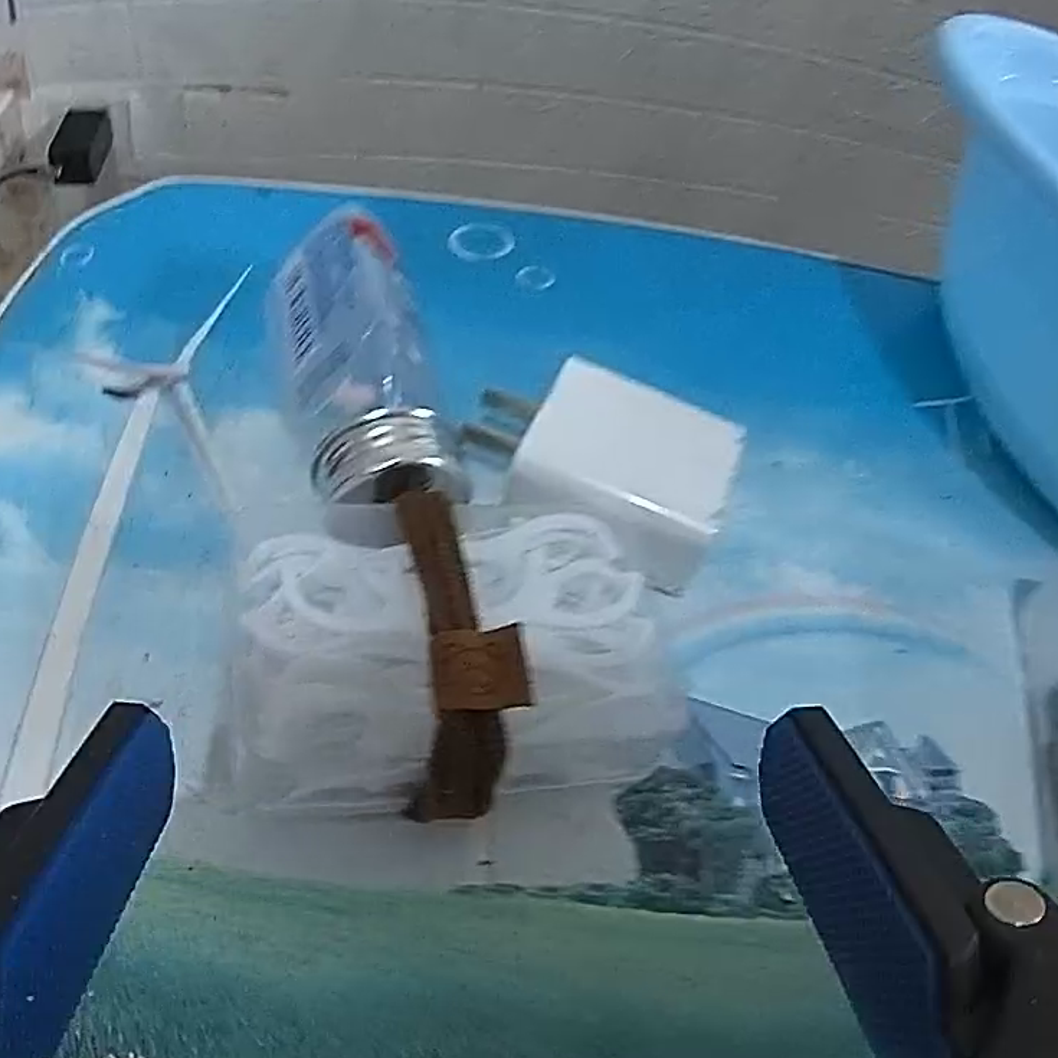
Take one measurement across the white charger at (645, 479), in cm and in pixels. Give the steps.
Real size ≈ 4.6 cm
Opposite edges: (529, 419), (721, 519)
Size in the image = √((721 - 529)² + (519 - 419)²) = 216 px
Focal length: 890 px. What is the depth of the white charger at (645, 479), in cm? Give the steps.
Depth = focal length × real size / size in the image = 890 × 4.6 / 216 = 19.0 cm
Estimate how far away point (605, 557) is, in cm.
16.9
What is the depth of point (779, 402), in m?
0.239
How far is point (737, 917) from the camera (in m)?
0.146
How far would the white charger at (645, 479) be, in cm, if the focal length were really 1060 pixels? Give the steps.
Depth = focal length × real size / size in the image = 1060 × 4.6 / 216 = 22.6 cm
